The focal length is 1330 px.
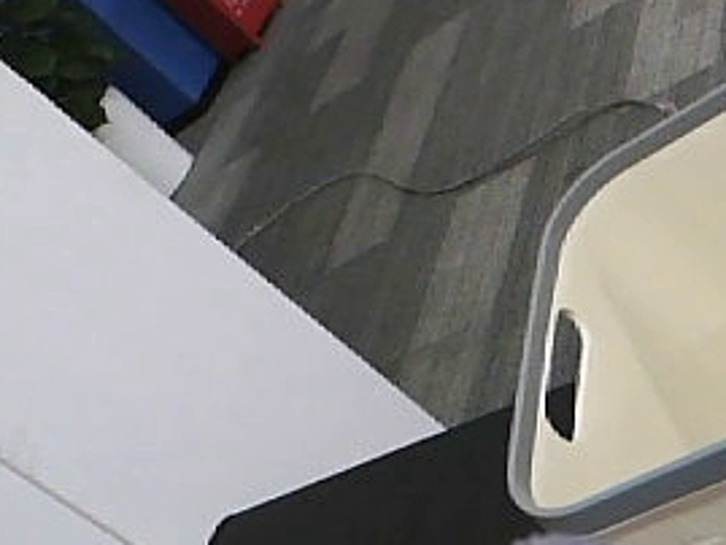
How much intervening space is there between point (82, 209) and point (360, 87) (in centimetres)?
238.5

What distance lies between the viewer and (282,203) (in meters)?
3.622

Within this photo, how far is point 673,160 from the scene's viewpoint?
0.718m

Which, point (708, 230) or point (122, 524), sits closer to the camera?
point (708, 230)

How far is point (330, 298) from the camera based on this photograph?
3.001 m

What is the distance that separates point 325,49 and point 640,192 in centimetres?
350.9

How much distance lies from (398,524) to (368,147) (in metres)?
2.458

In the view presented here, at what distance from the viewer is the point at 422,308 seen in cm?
264.5

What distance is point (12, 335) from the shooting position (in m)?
1.264

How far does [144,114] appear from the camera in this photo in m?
4.591

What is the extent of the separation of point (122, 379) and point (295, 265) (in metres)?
1.954

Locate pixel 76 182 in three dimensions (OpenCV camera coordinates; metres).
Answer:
(-0.293, -0.093, 1.422)

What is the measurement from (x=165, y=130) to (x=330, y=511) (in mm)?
3936

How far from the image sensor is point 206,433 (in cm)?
135.8

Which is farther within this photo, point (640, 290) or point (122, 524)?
point (122, 524)

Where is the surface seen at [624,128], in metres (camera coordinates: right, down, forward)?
(0.494, -0.274, 2.492)

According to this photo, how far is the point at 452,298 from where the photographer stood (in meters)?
2.574

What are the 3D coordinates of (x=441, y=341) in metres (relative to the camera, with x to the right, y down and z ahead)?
(0.147, 0.130, 2.505)

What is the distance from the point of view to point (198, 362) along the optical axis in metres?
1.404

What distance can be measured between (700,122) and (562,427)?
18.4 cm
